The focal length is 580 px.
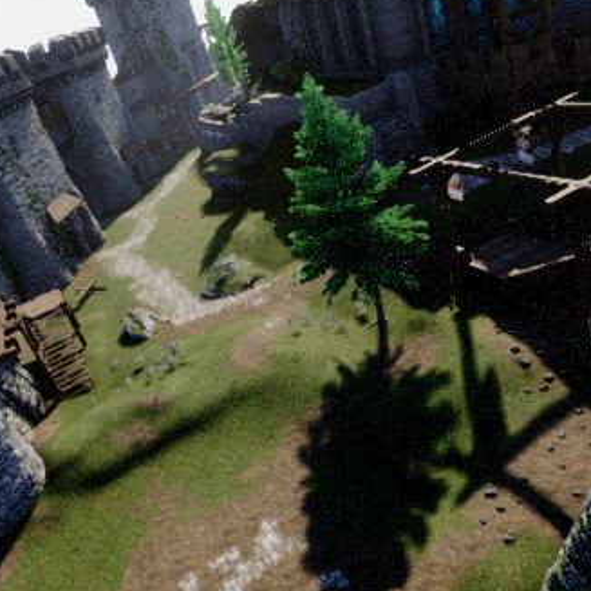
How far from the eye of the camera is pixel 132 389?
27.5m

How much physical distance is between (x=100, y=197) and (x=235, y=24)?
903 inches

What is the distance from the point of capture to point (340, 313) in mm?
28701

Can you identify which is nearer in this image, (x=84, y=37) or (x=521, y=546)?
(x=521, y=546)

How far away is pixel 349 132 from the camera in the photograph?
21.6 meters

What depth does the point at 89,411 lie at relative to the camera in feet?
90.1

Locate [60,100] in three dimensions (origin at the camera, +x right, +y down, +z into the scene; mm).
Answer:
(-24065, -19843, 57258)

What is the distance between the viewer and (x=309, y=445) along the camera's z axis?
71.8 ft

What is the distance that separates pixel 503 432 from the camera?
1928 centimetres

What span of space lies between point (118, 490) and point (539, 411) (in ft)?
52.0

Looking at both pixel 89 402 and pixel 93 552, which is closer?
pixel 93 552

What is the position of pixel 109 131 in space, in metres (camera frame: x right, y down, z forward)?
(-20.36, -17.80, 61.37)

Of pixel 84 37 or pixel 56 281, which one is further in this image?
pixel 84 37

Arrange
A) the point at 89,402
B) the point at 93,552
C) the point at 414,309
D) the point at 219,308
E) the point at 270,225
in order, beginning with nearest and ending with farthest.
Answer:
the point at 93,552
the point at 414,309
the point at 89,402
the point at 219,308
the point at 270,225

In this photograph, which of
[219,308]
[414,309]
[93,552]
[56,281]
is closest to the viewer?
[93,552]

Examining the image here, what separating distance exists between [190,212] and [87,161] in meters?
16.0

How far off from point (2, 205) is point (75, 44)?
23686 mm

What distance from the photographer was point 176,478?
2259 cm

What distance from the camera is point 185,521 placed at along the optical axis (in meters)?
20.4

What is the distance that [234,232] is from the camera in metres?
43.2

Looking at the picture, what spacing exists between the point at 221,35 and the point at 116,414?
1511 inches

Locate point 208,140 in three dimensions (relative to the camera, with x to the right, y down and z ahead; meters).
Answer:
(-9.73, -16.96, 62.82)

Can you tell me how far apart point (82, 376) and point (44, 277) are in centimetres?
1571
